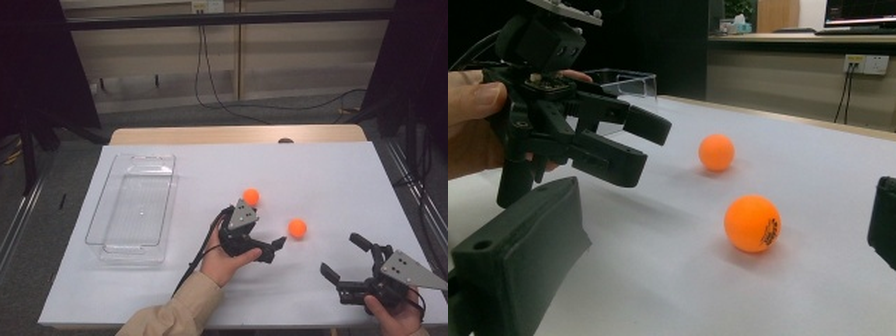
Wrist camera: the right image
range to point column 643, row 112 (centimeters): 26.9
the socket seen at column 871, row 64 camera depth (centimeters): 124.2
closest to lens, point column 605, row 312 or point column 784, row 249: point column 605, row 312
